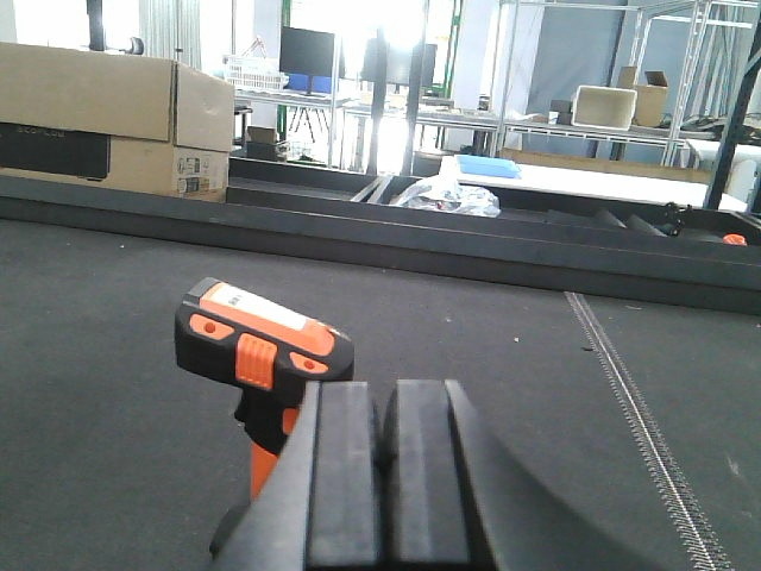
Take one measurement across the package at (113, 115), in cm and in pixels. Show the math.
Actual size ≈ 22.2 cm
Endpoints: (105, 187), (120, 54)
Size in pixels = √((120 - 105)² + (187 - 54)²) = 134 px
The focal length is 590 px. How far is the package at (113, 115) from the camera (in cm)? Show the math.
Depth = focal length × actual size / size in pixels = 590 × 22.2 / 134 = 97.7 cm
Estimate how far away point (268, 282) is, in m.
0.88
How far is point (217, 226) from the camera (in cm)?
100.3
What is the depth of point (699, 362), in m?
0.73
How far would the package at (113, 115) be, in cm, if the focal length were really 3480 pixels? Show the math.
Depth = focal length × actual size / size in pixels = 3480 × 22.2 / 134 = 576.5 cm
